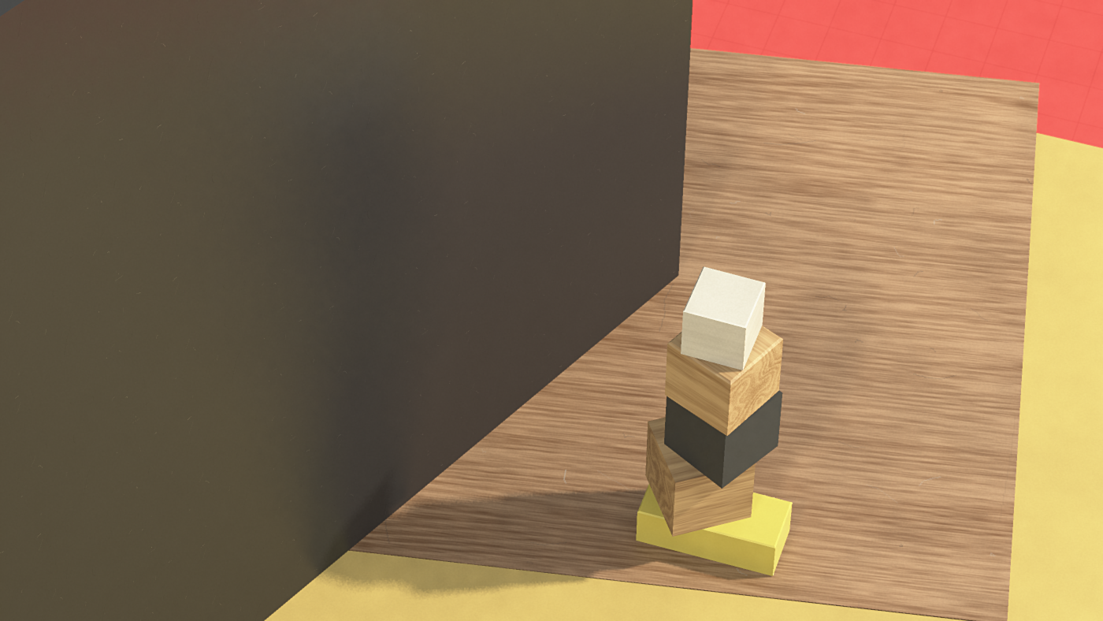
A straight line from the cube at (722, 317) to the block at (724, 384) would be 0.03 meters long.
A string stretched from the spot at (489, 64) to the spot at (533, 264) would measure 0.13 meters.
The cube at (722, 317) sits 1.32 meters from the camera.
Relative to the camera, the block at (724, 384) sits at a depth of 1.34 meters.
